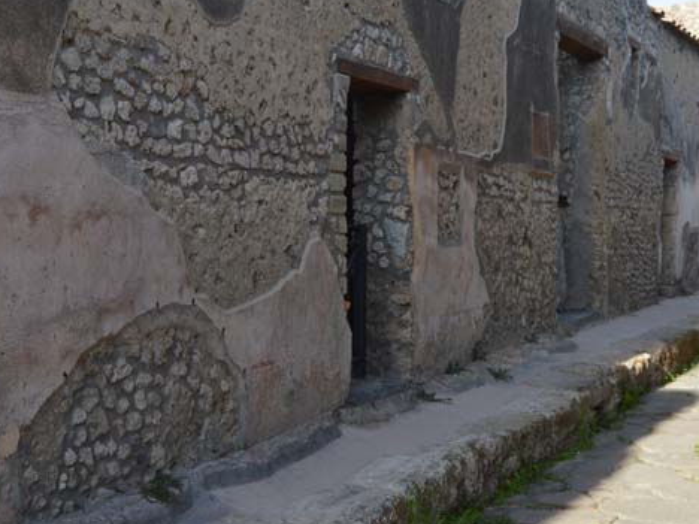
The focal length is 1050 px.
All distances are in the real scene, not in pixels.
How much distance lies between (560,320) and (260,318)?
16.9 feet

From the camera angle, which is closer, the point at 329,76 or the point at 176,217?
the point at 176,217

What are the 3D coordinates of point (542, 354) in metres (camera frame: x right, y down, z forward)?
(1.32, 0.64, 7.55)

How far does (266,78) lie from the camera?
14.8ft

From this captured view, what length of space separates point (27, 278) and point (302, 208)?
6.32 feet

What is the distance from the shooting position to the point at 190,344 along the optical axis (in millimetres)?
3947

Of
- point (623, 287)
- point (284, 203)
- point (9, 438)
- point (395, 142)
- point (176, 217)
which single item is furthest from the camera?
point (623, 287)

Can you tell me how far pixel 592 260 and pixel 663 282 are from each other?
3389mm

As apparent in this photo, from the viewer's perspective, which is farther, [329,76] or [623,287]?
[623,287]

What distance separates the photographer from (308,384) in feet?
16.0

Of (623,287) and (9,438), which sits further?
(623,287)

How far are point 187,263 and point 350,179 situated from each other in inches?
92.1

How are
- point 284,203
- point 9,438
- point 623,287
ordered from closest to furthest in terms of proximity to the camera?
point 9,438 < point 284,203 < point 623,287

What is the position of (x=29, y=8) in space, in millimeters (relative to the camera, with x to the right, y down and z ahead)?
(-963, -766, 3059)

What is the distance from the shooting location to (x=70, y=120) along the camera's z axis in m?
3.25

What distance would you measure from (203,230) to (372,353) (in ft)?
7.36

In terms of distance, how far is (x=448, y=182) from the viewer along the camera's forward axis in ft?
21.6

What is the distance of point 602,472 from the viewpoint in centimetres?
538

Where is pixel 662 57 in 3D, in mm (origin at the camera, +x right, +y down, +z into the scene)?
(3595, -2385, 12667)

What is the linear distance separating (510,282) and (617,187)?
12.4 feet

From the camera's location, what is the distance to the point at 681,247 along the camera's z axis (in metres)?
13.8

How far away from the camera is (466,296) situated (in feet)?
22.3

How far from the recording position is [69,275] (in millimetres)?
3249
